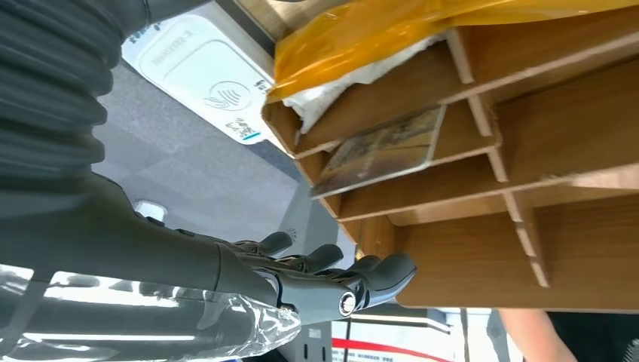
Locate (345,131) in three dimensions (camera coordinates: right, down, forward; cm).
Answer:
(1.4, -2.5, 17.3)

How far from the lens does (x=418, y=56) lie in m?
0.158

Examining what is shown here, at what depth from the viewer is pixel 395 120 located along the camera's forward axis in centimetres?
15.5

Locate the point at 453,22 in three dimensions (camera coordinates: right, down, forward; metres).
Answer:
(0.050, -0.059, 0.124)

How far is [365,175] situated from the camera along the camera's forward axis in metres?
0.131

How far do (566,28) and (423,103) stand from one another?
5.5cm

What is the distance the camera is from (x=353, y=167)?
0.144 m

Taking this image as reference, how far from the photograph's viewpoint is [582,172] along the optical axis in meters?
0.138

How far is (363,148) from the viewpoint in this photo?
6.08 inches

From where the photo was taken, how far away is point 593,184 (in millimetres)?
190

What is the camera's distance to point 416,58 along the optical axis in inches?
6.26

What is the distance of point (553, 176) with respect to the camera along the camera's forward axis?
14.5 cm

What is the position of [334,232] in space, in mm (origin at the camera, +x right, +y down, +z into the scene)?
(79, 255, 1673)
